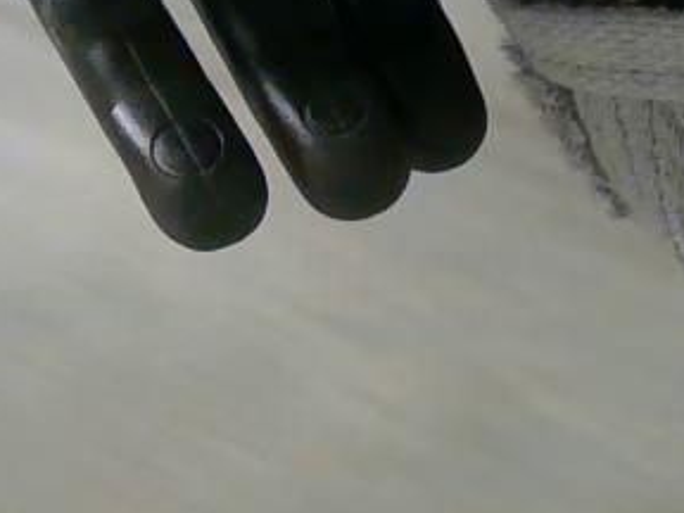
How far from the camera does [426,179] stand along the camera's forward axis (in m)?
0.576

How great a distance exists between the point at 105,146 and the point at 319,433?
241 millimetres

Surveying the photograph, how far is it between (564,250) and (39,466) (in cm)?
35.2

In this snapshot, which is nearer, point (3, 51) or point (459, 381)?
point (459, 381)

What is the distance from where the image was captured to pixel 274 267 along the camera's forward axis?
59.1 centimetres

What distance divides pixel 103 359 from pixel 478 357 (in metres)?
0.239

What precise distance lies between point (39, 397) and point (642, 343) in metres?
0.377

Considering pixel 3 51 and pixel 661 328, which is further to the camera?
pixel 3 51

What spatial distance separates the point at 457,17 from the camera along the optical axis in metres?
0.589

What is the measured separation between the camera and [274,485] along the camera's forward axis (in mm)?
567

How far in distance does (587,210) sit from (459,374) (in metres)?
0.124

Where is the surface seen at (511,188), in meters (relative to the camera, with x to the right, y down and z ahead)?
(0.104, -0.041, 0.560)

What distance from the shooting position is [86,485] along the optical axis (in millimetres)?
599

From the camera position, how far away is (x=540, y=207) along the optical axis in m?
0.553

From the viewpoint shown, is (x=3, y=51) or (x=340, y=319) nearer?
(x=340, y=319)

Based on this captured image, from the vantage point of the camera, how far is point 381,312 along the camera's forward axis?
56.8cm

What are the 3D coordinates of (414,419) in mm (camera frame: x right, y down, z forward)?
(44, 95, 551)

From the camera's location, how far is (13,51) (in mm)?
673

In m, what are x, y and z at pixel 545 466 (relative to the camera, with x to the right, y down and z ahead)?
(0.116, 0.120, 0.526)

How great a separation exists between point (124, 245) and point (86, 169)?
0.201 feet

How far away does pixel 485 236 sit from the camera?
558mm
